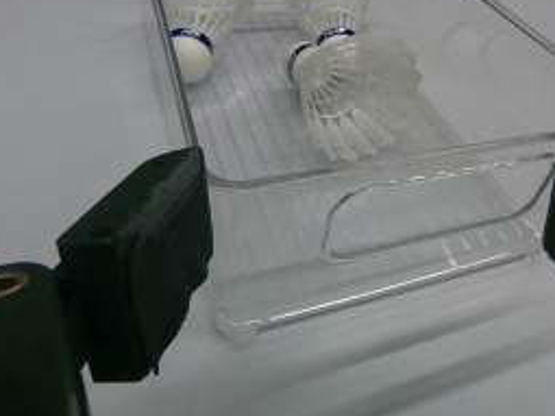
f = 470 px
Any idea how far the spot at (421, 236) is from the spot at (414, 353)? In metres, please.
Close to 0.057 metres.

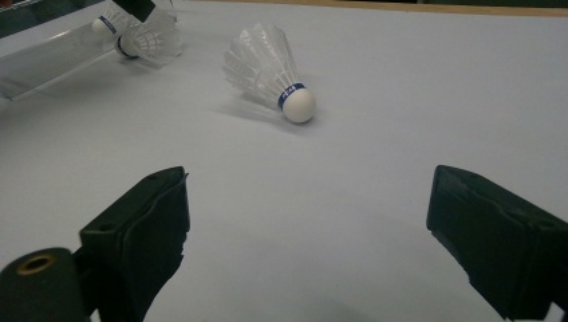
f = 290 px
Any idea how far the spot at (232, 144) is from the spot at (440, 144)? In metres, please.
Close to 0.145 metres.

